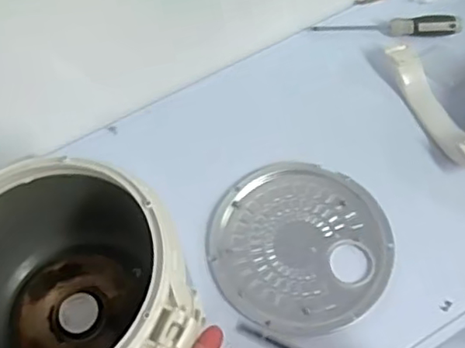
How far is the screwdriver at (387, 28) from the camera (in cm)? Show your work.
Edge pixels: (313, 26), (461, 25)
Real size across the line of sight: about 19.6 cm
Apparent size = sqrt((461 - 313)^2 + (26 - 25)^2) = 148 px
Focal length: about 590 px
Depth = focal length * real size / apparent size = 590 * 19.6 / 148 = 78.1 cm
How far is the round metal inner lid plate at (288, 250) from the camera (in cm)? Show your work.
Edge pixels: (206, 249), (394, 249)
Real size across the line of sight: about 19.6 cm
Apparent size = 394 - 206 = 188 px
Depth = focal length * real size / apparent size = 590 * 19.6 / 188 = 61.5 cm
